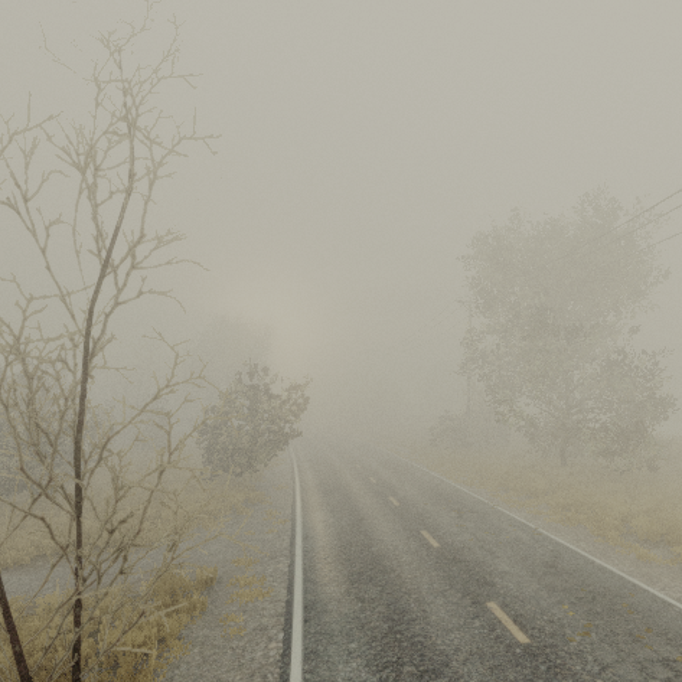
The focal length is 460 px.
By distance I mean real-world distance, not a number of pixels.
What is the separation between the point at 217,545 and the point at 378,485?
29.2 ft

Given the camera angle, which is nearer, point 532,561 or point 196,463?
point 532,561

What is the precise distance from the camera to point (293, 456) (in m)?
34.2

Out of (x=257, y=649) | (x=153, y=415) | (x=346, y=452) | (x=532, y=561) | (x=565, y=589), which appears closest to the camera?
(x=257, y=649)

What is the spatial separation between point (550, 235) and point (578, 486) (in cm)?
1266

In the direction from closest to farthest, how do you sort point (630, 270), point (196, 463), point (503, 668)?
1. point (503, 668)
2. point (630, 270)
3. point (196, 463)

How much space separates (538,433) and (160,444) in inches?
1188

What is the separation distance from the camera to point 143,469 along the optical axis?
29.8 meters

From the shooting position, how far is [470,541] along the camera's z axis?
12.1m

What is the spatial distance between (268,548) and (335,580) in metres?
3.78

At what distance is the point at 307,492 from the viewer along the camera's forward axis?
20.4 meters

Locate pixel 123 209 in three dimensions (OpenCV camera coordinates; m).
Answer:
(-2.89, -1.73, 6.69)

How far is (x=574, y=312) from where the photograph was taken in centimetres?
2650

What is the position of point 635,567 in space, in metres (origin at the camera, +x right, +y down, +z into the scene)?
(7.23, 5.60, 10.35)

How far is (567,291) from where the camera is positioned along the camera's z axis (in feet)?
79.0

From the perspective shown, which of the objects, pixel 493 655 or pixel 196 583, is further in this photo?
pixel 196 583

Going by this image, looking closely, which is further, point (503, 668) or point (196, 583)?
point (196, 583)

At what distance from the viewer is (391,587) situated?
9423 mm

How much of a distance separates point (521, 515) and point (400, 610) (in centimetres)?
893

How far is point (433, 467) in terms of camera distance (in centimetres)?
2629

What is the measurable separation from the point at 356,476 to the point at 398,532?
10.4 metres
